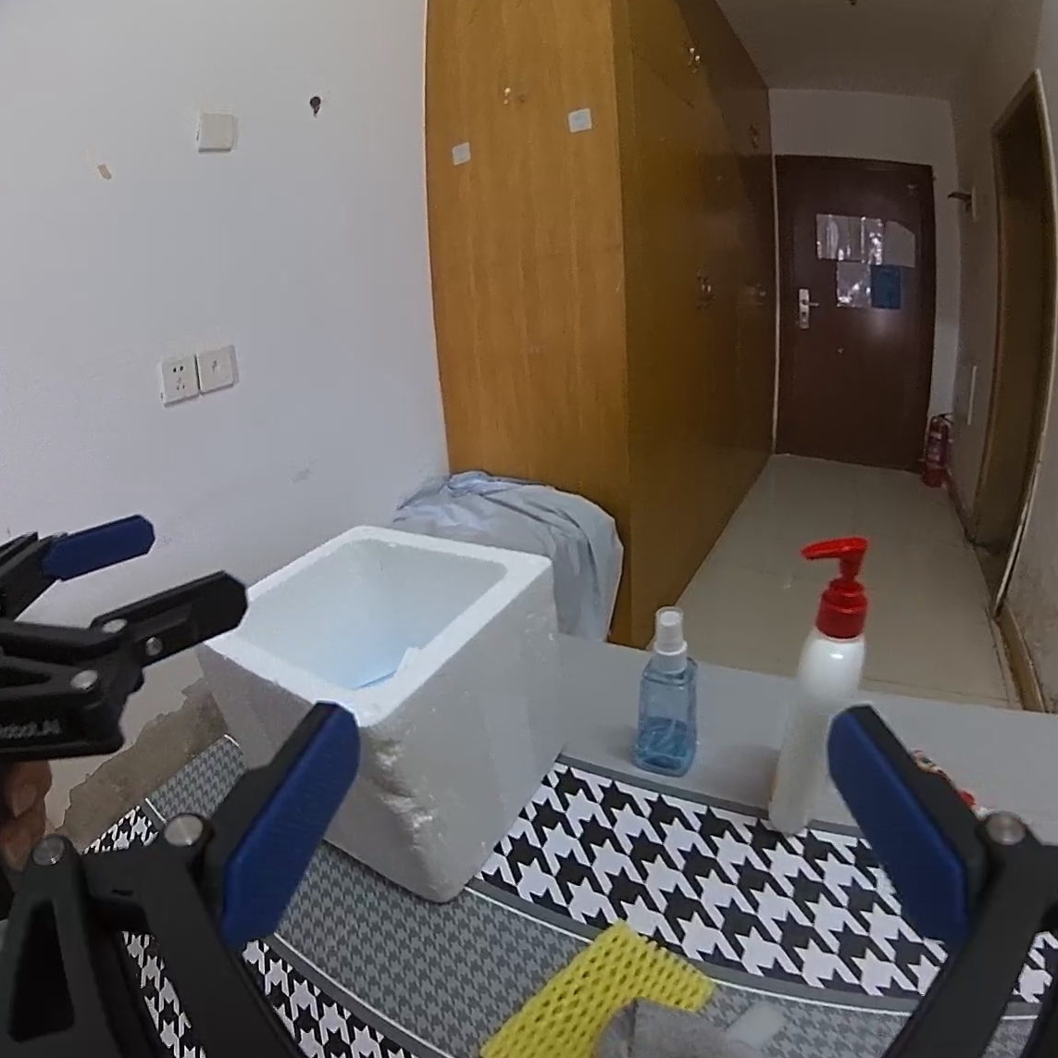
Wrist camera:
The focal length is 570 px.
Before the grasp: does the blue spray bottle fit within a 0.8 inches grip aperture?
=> No.
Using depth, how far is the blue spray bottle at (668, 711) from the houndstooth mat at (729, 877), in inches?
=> 4.7 inches.
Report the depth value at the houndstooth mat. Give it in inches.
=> 11.9 inches.
